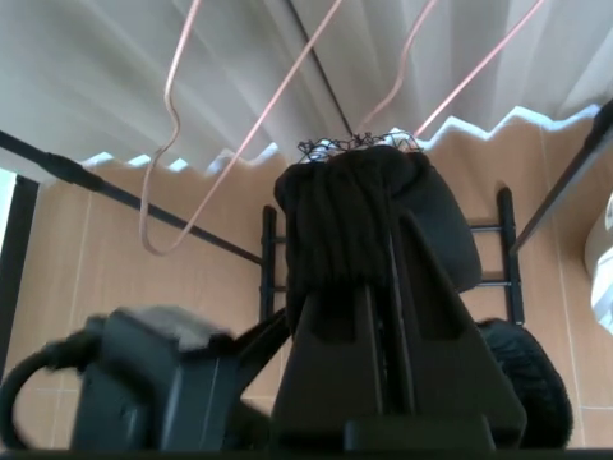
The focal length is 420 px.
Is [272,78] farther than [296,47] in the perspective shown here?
Yes

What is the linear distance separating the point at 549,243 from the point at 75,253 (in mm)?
1688

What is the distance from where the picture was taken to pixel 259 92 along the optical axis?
3.506 feet

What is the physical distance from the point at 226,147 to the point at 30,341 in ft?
3.458

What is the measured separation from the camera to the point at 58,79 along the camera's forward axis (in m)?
1.063

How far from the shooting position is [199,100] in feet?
3.659

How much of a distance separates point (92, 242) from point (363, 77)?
4.118ft

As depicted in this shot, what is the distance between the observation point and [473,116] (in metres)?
1.204

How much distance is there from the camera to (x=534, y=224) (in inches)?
31.94

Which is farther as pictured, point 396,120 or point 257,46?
point 396,120

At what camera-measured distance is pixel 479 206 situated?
124.8 cm

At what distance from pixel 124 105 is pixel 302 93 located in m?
0.505

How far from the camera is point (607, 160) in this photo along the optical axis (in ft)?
3.829

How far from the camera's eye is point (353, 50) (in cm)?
91.5

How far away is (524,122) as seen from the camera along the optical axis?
1.266 m

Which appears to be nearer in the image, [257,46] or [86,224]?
[257,46]

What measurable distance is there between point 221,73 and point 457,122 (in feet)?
2.372

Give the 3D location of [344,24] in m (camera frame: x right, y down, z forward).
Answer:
(0.080, -0.418, 0.846)

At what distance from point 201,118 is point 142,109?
0.159 m

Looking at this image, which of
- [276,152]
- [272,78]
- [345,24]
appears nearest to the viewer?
[345,24]

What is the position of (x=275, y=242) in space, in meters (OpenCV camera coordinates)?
(-0.098, 0.039, 1.422)

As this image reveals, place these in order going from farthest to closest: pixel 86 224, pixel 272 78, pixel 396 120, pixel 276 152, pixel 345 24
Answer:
pixel 86 224 > pixel 276 152 > pixel 396 120 > pixel 272 78 > pixel 345 24

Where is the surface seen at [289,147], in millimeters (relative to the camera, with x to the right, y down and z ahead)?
(-47, -256, 1303)
